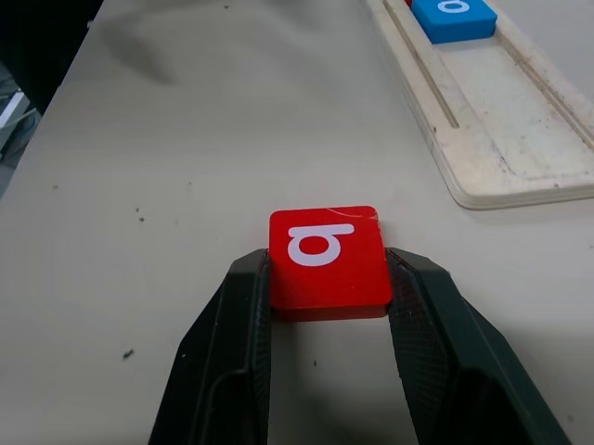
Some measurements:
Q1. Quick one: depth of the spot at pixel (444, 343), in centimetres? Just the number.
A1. 6.3

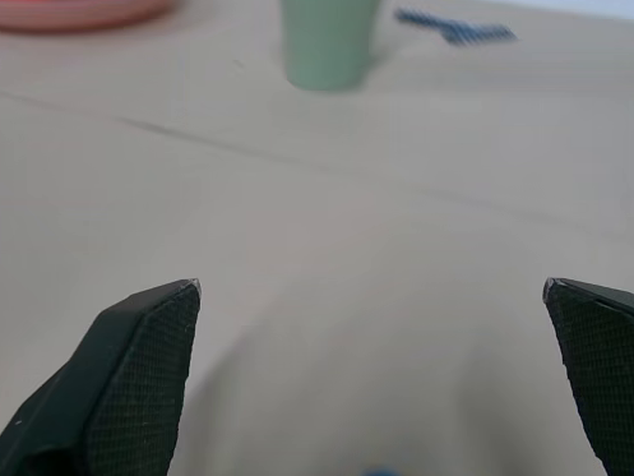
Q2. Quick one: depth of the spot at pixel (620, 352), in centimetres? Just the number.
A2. 7.7

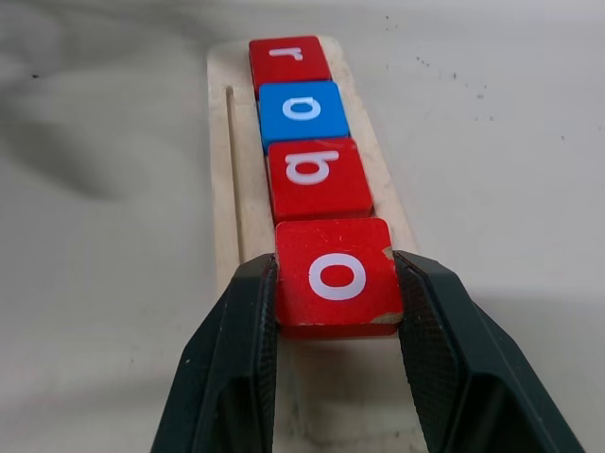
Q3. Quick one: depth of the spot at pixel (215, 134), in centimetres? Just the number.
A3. 13.9

